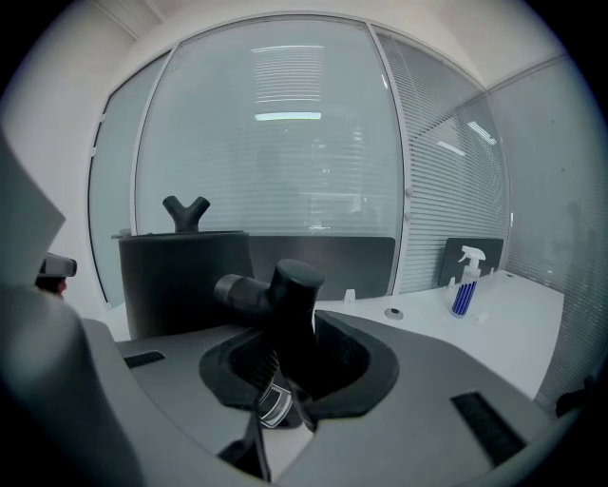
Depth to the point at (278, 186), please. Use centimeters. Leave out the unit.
47.5

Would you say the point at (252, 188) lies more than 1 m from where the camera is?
No

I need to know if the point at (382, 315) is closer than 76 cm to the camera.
Yes

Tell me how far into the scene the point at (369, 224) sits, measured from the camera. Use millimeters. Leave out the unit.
502

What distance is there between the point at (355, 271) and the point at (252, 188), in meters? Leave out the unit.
0.471

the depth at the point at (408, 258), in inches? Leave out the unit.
20.6

